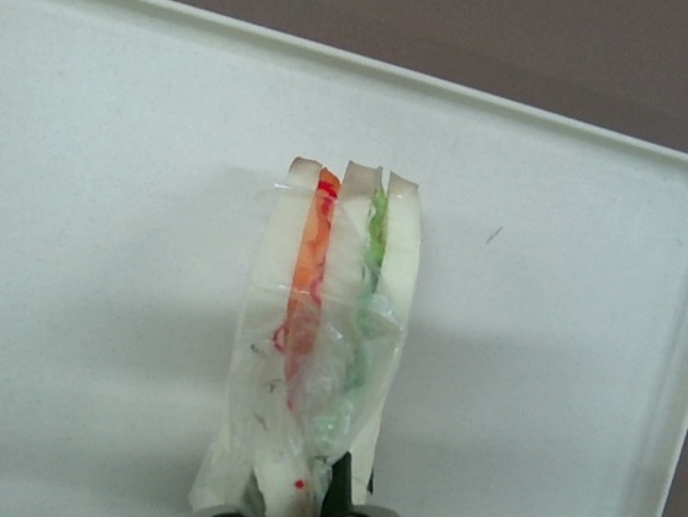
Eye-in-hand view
Compute the depth of the surface at (508, 346) in camera coordinates. Answer in cm.
=> about 25.7 centimetres
Find the depth of the surface at (142, 137). Answer in cm.
=> about 23.0 centimetres
How much extra distance from the camera does the surface at (524, 500) have compared with the surface at (26, 282) (cm)?
=> about 3.6 centimetres
What's the 3D distance the surface at (142, 137) to the surface at (312, 407) (cm)?
=> about 14.6 centimetres
Depth reading at the surface at (312, 407) (cm)?
=> about 13.7 centimetres
Please tell me the depth of the surface at (391, 89) as seen from the camera. Answer in cm.
=> about 24.3 centimetres
Distance between the surface at (26, 282) and the surface at (508, 346) please
Answer in cm.
=> about 20.8 centimetres
